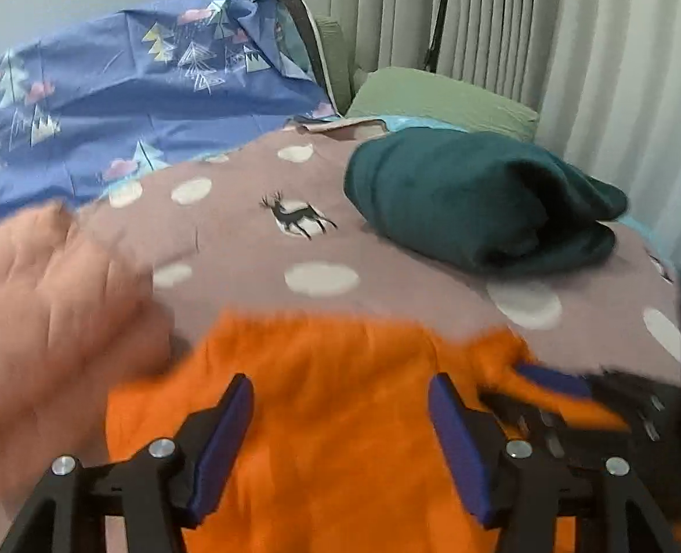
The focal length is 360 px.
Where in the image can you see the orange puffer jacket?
[340,500]

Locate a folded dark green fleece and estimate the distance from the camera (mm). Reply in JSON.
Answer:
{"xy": [480, 199], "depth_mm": 273}

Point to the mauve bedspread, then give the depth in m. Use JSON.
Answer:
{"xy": [398, 268], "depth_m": 0.355}

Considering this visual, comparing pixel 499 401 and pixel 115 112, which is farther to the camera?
pixel 115 112

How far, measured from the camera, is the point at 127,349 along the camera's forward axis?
7.66 inches

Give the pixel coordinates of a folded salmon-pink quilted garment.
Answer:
(33, 338)

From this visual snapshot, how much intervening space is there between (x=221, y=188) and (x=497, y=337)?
1.509ft

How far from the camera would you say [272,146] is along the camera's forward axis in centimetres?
65.1

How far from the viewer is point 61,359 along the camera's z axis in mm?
152

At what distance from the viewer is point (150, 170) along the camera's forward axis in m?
0.706

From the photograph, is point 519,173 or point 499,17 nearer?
point 519,173

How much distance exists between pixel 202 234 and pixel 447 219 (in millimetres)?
332

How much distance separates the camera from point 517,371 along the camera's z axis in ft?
0.704

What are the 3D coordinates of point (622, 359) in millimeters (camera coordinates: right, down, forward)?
(241, 69, 226)

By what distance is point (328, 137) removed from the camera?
2.215 feet

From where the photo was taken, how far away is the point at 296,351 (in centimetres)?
14.5

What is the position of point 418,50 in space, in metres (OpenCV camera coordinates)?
(0.262, -0.766, 1.004)

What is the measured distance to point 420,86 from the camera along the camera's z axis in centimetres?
88.9

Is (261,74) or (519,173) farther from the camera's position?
(261,74)

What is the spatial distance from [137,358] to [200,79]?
0.841m

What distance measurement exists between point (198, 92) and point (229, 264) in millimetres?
639
